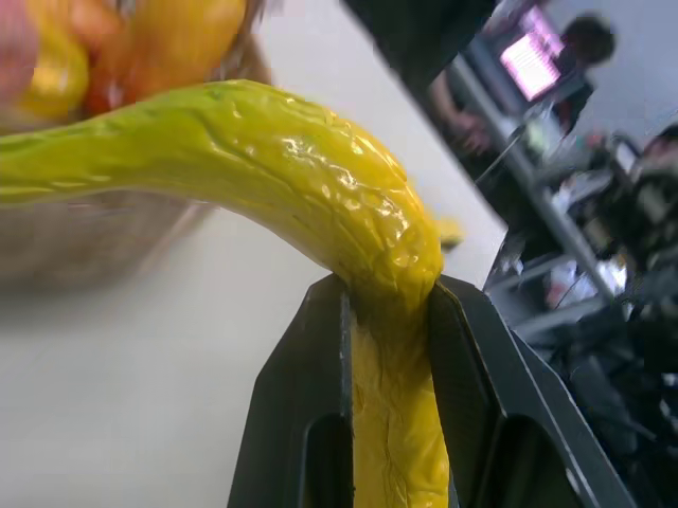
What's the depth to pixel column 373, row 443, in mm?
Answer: Roughly 103 millimeters.
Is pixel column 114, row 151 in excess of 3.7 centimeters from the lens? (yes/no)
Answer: Yes.
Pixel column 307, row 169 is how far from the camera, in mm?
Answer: Roughly 78 millimeters.
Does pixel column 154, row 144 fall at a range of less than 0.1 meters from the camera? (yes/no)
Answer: Yes.
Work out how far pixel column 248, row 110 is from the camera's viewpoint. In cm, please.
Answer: Roughly 7.7 centimeters.
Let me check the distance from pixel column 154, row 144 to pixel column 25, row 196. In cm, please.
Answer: Roughly 2.5 centimeters.
